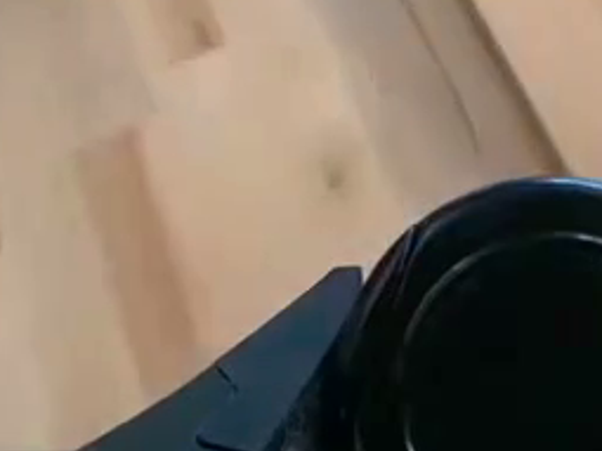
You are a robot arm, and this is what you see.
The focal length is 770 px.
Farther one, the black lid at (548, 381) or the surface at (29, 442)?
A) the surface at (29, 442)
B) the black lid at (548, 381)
A
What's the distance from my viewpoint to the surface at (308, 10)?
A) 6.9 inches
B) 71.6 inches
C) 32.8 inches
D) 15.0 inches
D
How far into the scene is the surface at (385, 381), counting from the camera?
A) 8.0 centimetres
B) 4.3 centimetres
A
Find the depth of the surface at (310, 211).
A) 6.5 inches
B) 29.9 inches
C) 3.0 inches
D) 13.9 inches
D
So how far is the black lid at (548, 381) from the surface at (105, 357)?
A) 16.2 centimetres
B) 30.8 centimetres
B
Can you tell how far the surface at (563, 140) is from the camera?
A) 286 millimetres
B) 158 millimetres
A
